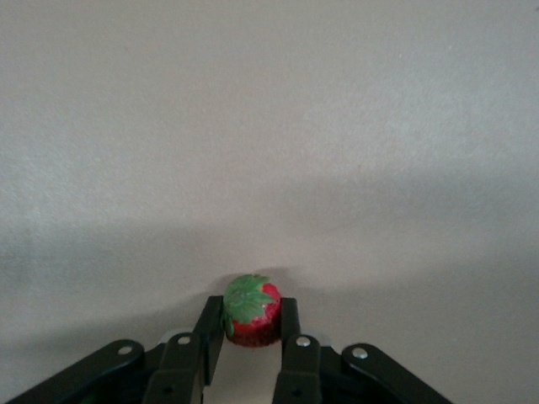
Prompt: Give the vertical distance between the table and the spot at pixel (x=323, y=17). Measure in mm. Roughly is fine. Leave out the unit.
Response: 0

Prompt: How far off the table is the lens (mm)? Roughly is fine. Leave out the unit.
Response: 168

